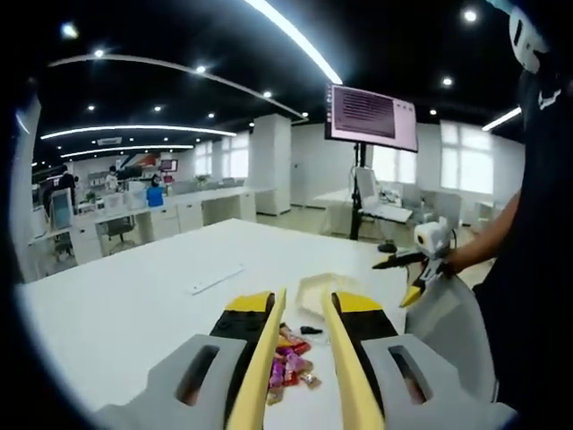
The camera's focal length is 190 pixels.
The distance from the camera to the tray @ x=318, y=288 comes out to 55 cm.
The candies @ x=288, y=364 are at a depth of 28 cm.
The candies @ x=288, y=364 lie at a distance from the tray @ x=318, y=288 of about 29 cm.
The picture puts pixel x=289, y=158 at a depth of 478 cm.
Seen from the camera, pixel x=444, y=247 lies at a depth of 31 cm.
